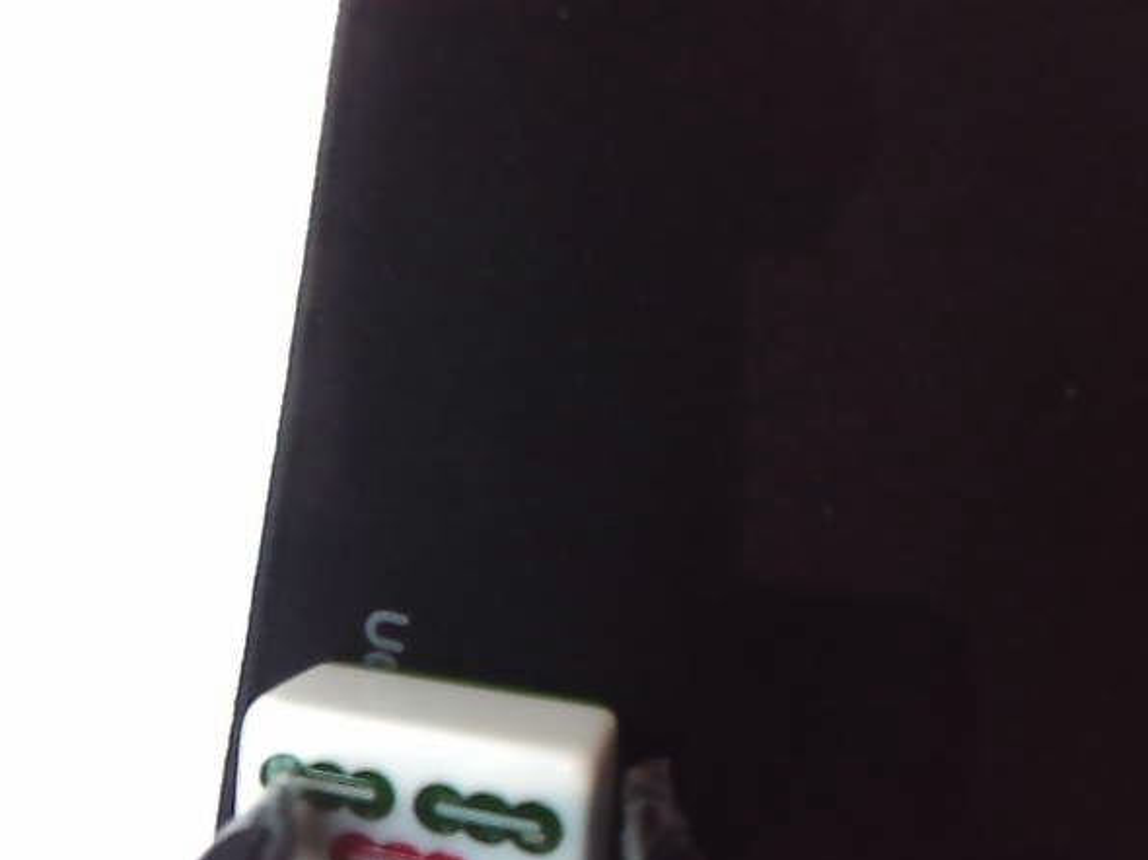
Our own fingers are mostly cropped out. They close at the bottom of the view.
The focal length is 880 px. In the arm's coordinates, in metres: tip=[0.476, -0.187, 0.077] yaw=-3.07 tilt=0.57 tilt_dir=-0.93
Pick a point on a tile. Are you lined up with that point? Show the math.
Tile: pixel (425, 820)
Where the gripper would land: (469, 810)
Error right in the image: about -0.005 m
Error up in the image: about -0.002 m
Image right, in the arm's axes = (cos(yaw), sin(yaw)) = (cos(-3.07), sin(-3.07)) = (-0.997, -0.072)
Image up, in the arm's axes = (-sin(yaw), cos(yaw)) = (0.072, -0.997)
Move = error right * image right + error up * image up = -0.005 * (-0.997, -0.072) + (-0.002) * (0.072, -0.997) = (0.005, 0.002) m
New position = tip + move = (0.476, -0.187) + (0.005, 0.002) = (0.481, -0.185) m
Length of the move = sqrt(0.005^2 + 0.002^2) = 0.005 m
Lined up (within 0.02 m)? 0.005 < 0.02, so yes
